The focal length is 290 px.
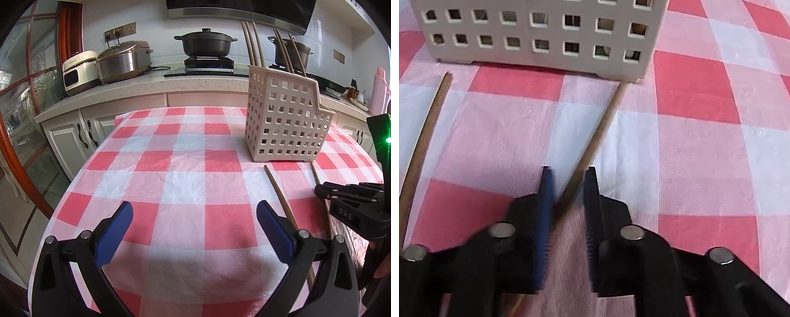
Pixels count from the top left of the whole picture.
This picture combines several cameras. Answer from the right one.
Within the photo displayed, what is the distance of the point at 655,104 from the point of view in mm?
163

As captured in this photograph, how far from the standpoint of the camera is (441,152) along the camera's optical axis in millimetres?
136

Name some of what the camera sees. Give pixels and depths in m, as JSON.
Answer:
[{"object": "desk", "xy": [779, 149], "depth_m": 0.155}, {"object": "brown chopstick", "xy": [599, 128], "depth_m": 0.151}]

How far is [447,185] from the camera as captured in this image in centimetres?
12.8

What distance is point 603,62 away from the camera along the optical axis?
6.05 inches

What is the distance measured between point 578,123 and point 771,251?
12.6cm

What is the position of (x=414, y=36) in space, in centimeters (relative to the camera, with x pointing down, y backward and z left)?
(-9.1, -17.7, 14.2)

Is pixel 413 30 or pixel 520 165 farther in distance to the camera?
pixel 413 30

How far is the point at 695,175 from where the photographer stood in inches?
5.62

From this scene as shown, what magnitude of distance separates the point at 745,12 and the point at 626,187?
22.8 centimetres

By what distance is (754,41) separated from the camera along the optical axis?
0.208 m

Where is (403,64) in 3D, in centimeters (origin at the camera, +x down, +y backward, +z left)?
(-6.2, -16.2, 13.6)

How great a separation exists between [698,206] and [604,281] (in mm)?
79

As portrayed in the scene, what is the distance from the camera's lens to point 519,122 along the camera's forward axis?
5.86 inches

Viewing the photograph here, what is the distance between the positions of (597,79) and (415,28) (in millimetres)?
159

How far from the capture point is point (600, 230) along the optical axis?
0.088 metres

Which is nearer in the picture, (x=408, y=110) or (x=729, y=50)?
(x=408, y=110)

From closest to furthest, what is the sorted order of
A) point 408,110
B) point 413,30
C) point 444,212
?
1. point 444,212
2. point 408,110
3. point 413,30
